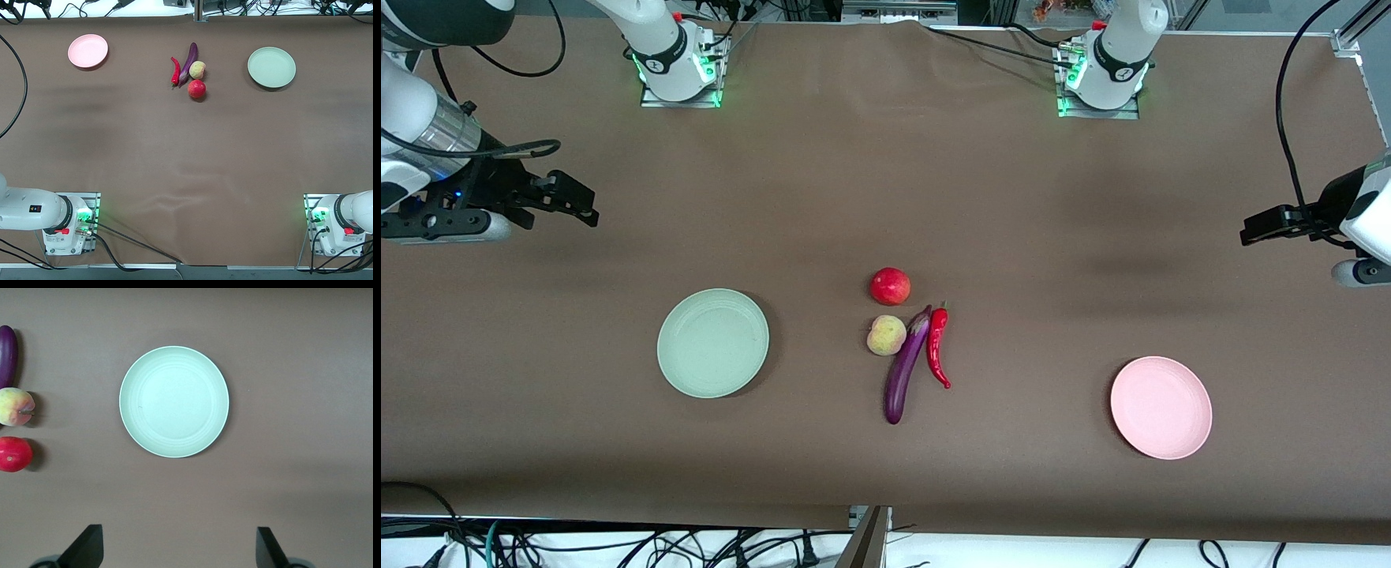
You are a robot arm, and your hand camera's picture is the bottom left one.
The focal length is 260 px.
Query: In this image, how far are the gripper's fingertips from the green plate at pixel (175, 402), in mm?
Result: 405 mm
